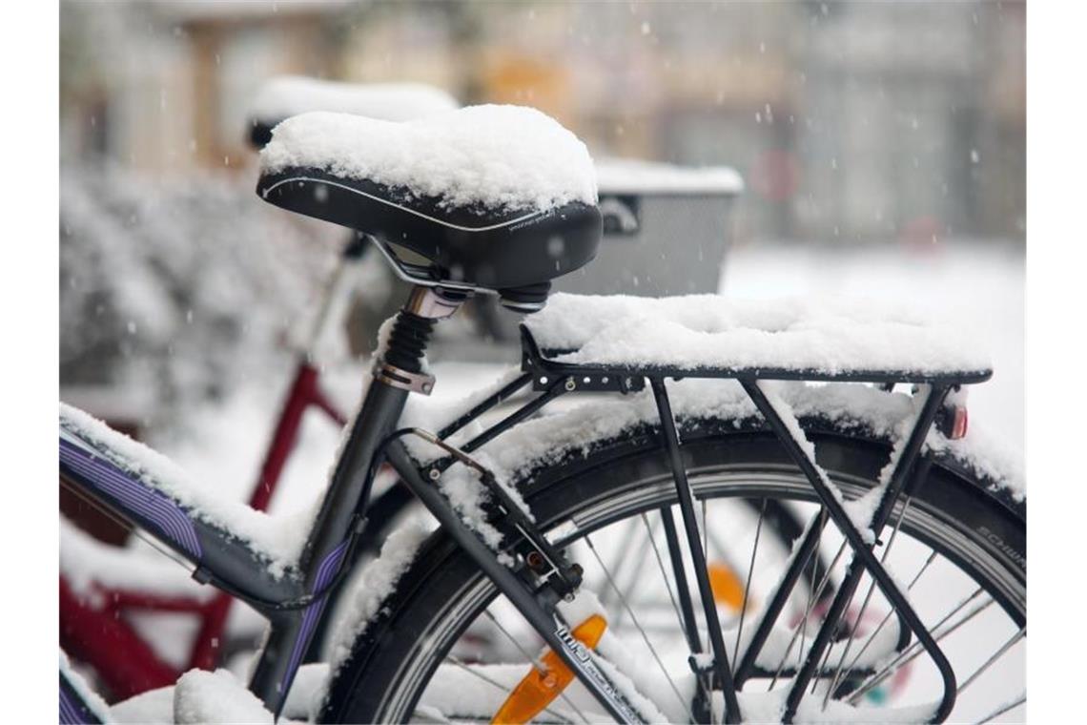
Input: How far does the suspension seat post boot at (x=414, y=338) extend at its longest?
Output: 0.08 meters
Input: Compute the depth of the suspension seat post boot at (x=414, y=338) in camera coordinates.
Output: 1.26 meters
